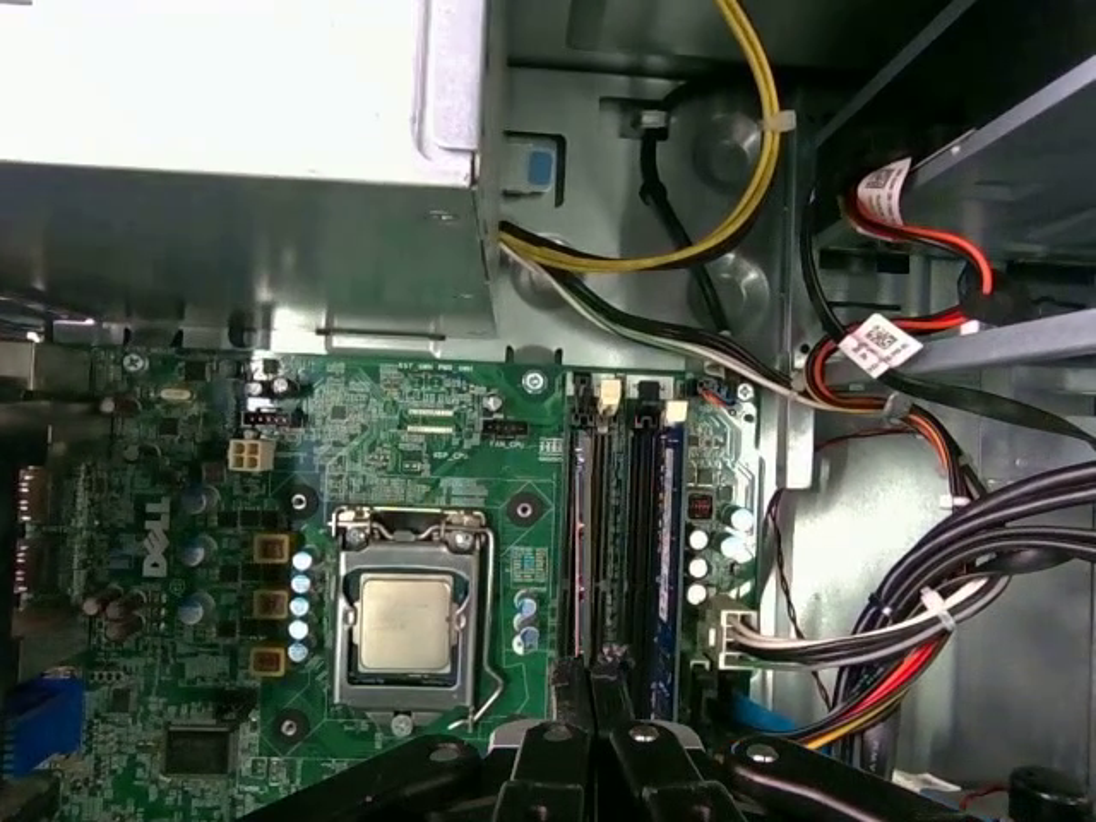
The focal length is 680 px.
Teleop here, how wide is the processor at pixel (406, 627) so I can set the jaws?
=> 3.2 cm
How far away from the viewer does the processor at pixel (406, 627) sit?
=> 22.2 cm
